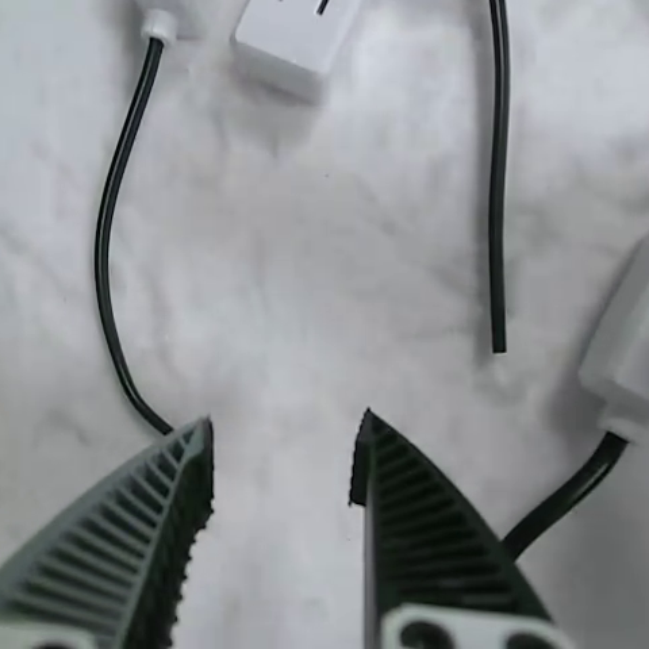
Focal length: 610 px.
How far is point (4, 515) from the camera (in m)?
0.187
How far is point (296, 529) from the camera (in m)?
0.172
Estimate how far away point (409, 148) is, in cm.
17.6
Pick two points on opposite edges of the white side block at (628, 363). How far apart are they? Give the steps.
Physical size ~ 4.8 cm
Edges: (628, 258), (628, 441)
Size in the image = 441 - 258 = 183 px
